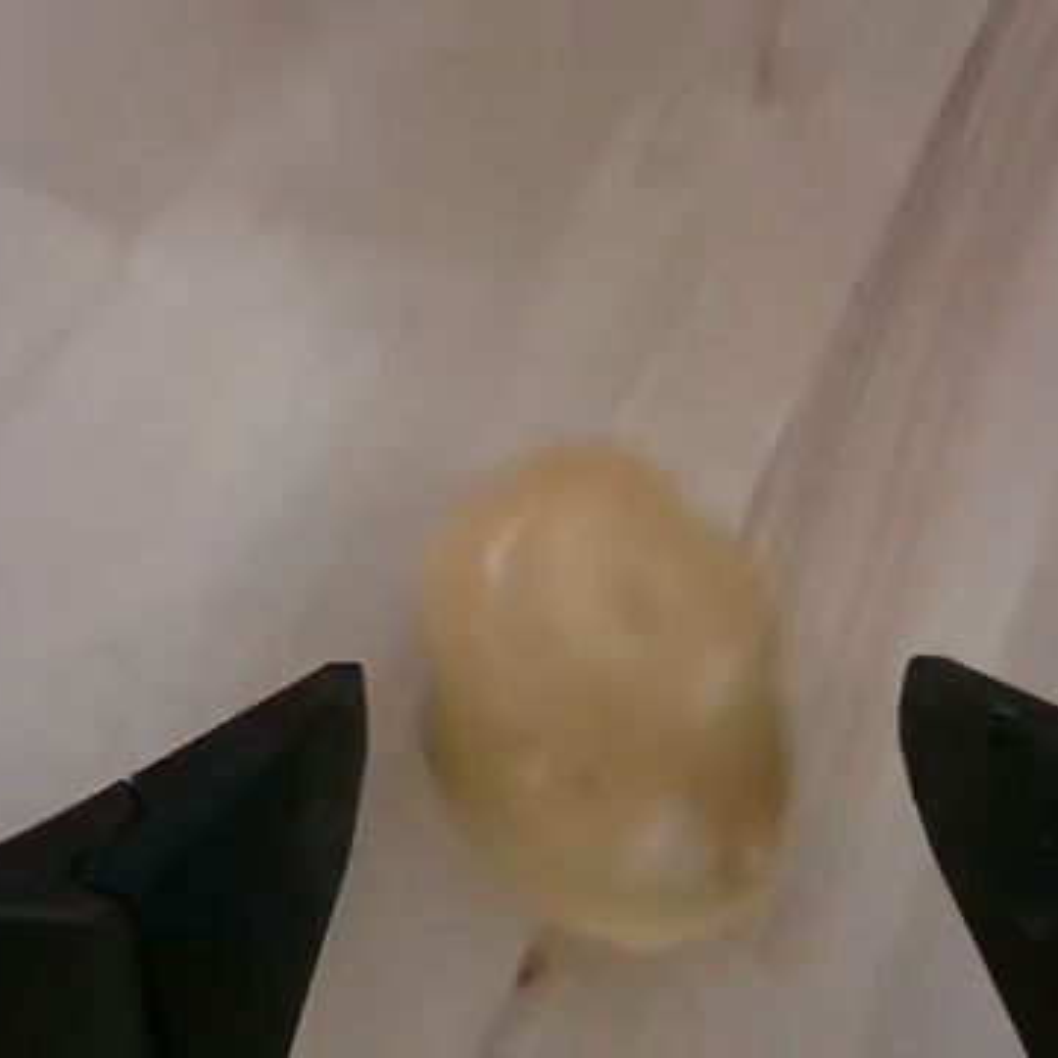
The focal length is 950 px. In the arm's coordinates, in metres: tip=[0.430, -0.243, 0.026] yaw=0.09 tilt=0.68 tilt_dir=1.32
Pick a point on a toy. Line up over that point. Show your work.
Toy: pixel (603, 692)
Going straight down, the gripper lands at: (614, 704)
Error right in the image: about -0.005 m
Error up in the image: about 0.000 m
Image right, in the arm's axes = (cos(yaw), sin(yaw)) = (cos(0.09), sin(0.09)) = (0.996, 0.090)
Image up, in the arm's axes = (-sin(yaw), cos(yaw)) = (-0.090, 0.996)
Move = error right * image right + error up * image up = -0.005 * (0.996, 0.090) + 0.000 * (-0.090, 0.996) = (-0.005, 0.000) m
Target = tip + move = (0.430, -0.243) + (-0.005, 0.000) = (0.425, -0.243) m
Length of the move = sqrt((-0.005)^2 + 0.000^2) = 0.005 m
Already lined up (within 0.02 m)? 0.005 < 0.02, so yes
